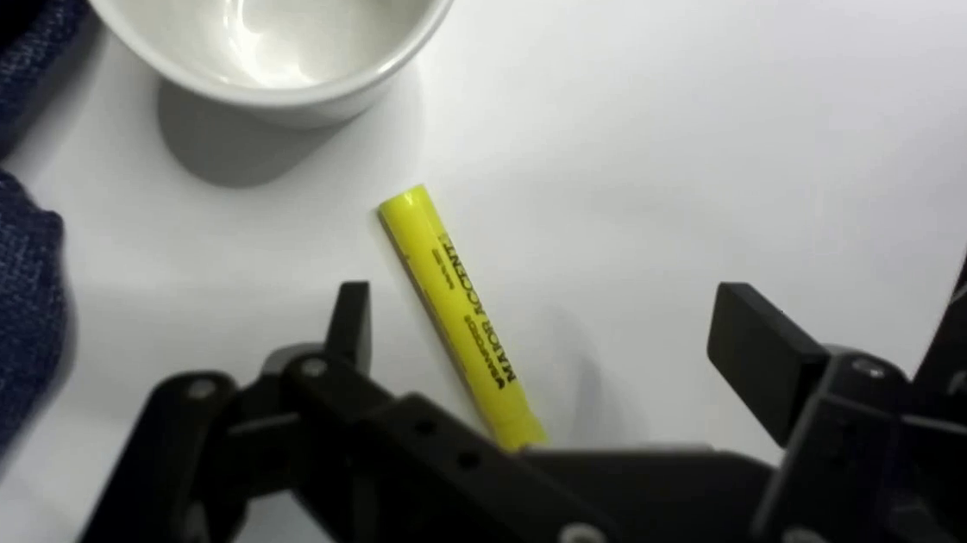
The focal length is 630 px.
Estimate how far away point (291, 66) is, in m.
0.23
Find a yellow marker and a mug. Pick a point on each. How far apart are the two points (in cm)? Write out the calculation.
Yellow marker: pixel (461, 318), depth ≈ 22.6 cm
Mug: pixel (273, 21), depth ≈ 23.1 cm
Difference in the image plane ≈ 12.8 cm
Depth difference = 23.1 − 22.6 = 0.5 cm
Distance = √(difference in the image plane² + depth difference²) = √(12.8² + 0.5²) = 12.8 cm
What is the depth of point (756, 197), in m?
0.26
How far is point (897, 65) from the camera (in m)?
0.26
